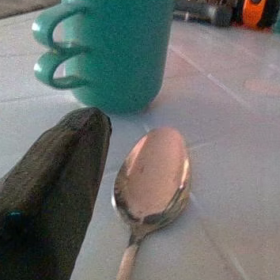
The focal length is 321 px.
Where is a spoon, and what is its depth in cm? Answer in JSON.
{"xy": [152, 174], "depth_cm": 17.6}
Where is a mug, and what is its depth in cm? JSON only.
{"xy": [117, 39], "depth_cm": 20.2}
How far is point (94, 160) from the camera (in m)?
0.085
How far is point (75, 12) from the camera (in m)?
0.191
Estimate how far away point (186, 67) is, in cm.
36.9
